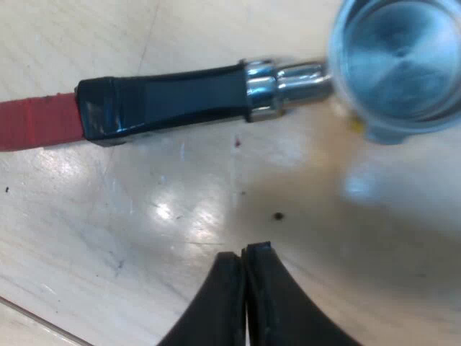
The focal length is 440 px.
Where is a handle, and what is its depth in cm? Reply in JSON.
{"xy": [120, 108], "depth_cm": 17.8}
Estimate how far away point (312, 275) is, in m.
0.201
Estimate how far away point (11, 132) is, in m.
0.191
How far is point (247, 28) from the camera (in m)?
0.194
